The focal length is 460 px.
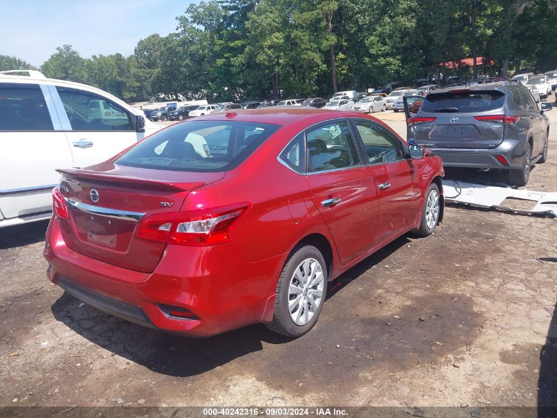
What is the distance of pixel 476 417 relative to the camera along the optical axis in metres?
2.68

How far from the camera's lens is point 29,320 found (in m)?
3.93

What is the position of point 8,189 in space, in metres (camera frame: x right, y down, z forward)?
(-3.16, -0.22, 5.40)

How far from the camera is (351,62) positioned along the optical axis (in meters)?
53.1

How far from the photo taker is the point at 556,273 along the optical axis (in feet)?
15.1

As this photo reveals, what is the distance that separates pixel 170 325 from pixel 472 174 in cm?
755

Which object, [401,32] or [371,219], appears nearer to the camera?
[371,219]

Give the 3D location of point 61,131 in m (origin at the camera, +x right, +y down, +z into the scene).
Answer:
(-2.76, -0.99, 5.89)

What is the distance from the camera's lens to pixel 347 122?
4.27 metres

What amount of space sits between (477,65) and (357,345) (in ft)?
177

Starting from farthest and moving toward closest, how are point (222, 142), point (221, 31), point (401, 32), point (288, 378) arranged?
point (221, 31) → point (401, 32) → point (222, 142) → point (288, 378)

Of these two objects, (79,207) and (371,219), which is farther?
(371,219)

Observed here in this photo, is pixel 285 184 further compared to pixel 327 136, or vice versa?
pixel 327 136

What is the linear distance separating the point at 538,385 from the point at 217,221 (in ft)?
7.53

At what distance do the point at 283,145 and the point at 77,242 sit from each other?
5.47 feet

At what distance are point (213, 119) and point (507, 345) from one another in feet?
9.73

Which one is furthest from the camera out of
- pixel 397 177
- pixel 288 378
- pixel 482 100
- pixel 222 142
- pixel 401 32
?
pixel 401 32

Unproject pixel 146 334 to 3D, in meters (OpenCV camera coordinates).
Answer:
(-1.04, 0.99, 3.66)

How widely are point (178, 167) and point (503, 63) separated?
167 feet

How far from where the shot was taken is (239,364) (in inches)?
129

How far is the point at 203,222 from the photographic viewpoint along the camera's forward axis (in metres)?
2.78

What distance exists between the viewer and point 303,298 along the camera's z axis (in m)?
3.51

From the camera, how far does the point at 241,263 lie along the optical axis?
294 centimetres
